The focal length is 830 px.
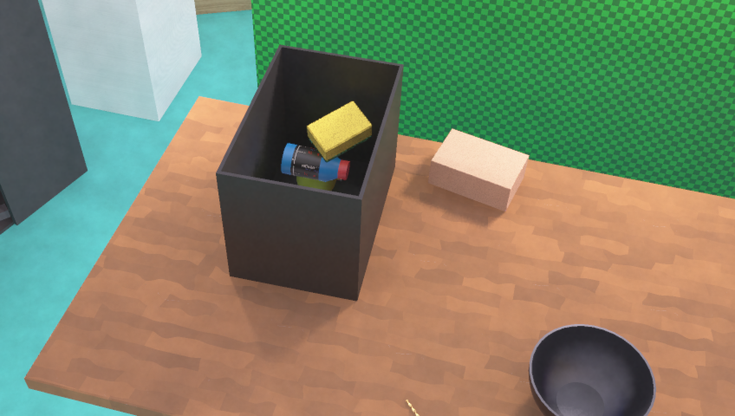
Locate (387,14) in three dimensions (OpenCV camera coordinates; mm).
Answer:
(40, -401, 1707)

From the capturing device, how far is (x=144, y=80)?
103.62 inches

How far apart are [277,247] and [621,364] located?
0.506m

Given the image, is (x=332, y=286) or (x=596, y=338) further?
(x=332, y=286)

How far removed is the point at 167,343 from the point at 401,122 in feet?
2.971

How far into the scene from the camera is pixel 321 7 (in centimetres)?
173.4

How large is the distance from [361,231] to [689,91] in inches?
34.72

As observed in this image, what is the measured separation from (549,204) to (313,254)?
444mm

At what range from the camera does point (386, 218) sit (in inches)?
53.32

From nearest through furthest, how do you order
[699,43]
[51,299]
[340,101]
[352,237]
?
[352,237]
[340,101]
[699,43]
[51,299]

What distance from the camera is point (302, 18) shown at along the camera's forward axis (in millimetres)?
1767

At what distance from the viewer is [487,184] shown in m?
1.352

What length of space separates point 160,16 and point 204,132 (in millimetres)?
1263

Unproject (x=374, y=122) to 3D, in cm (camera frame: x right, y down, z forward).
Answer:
(1.1, -14.2, 137.0)

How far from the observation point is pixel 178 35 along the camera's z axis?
276.3 centimetres

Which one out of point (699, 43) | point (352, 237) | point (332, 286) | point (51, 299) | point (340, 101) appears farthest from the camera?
point (51, 299)

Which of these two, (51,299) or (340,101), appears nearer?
(340,101)

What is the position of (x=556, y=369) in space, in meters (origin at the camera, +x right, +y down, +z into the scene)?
(0.263, 0.225, 1.150)

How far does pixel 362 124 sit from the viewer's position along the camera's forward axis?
49.96 inches

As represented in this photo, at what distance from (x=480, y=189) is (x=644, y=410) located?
452mm

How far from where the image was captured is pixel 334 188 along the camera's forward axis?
4.573 feet

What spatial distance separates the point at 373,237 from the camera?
129.5 cm

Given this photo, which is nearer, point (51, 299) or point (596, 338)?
point (596, 338)
